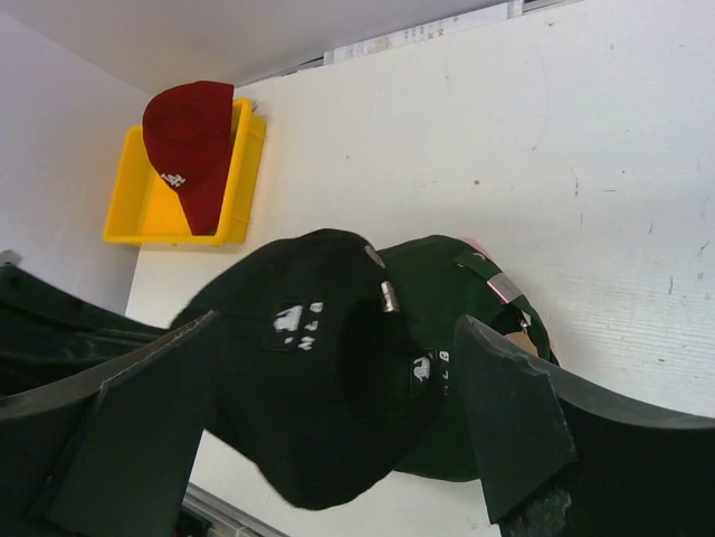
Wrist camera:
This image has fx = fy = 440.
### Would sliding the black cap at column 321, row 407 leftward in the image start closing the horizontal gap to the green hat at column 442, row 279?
No.

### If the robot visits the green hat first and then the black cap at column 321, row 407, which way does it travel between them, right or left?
Left.

